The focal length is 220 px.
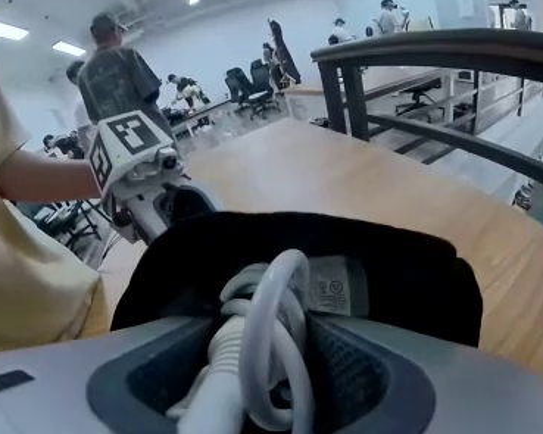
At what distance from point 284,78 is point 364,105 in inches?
144.82

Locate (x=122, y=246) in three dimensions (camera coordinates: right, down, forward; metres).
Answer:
(-0.384, 0.080, 0.509)

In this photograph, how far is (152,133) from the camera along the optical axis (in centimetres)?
23.6

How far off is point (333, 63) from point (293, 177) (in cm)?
48.7

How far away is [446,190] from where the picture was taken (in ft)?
1.153

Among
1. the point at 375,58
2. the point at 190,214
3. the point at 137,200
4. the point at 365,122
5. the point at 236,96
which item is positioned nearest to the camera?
the point at 137,200

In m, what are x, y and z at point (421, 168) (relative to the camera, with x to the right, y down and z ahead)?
(0.321, -0.100, 0.421)

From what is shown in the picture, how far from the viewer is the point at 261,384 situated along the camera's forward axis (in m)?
0.065

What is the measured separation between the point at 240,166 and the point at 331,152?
0.288 metres

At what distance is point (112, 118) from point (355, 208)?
395 mm

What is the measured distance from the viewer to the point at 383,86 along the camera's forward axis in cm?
96.3

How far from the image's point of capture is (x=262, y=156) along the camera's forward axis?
28.05 inches

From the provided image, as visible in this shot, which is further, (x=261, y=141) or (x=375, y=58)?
(x=261, y=141)

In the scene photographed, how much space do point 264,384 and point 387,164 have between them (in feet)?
1.694

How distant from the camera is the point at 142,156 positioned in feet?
0.705

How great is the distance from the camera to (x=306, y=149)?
25.72 inches

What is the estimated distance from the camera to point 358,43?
51.3 cm

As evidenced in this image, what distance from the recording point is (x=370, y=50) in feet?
1.604

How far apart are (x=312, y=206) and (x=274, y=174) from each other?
193 millimetres

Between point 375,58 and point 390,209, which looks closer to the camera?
point 390,209

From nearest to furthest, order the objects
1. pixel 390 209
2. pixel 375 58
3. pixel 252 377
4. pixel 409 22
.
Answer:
pixel 252 377
pixel 390 209
pixel 375 58
pixel 409 22

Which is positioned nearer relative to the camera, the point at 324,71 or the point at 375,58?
the point at 375,58

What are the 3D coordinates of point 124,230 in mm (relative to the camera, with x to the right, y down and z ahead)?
(-186, 19, 249)
